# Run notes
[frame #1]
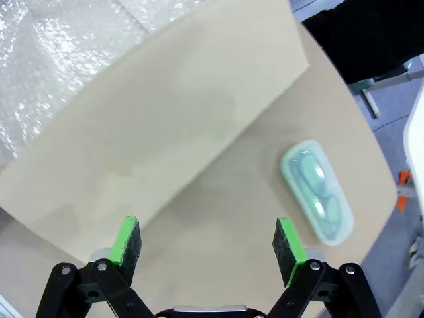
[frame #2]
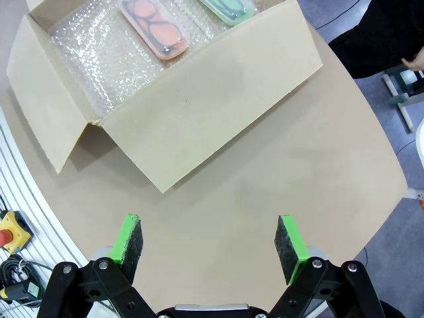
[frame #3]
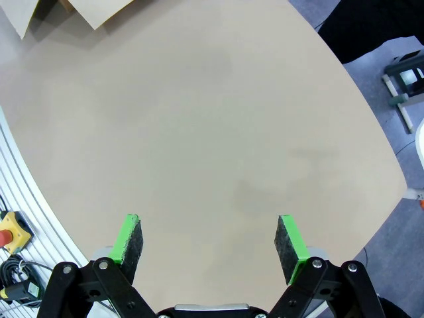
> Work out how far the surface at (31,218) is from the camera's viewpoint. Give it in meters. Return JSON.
{"result_m": 0.469}
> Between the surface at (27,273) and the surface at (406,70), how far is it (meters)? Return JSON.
{"result_m": 2.167}
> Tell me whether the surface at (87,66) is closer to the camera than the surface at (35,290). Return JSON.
{"result": true}
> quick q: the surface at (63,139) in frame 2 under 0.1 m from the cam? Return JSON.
{"result": false}
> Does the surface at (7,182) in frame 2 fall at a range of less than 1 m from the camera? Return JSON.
{"result": true}
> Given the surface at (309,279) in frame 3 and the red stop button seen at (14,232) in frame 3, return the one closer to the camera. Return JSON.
{"result": "surface at (309,279) in frame 3"}
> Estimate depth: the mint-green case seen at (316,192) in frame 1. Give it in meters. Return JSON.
{"result_m": 0.314}
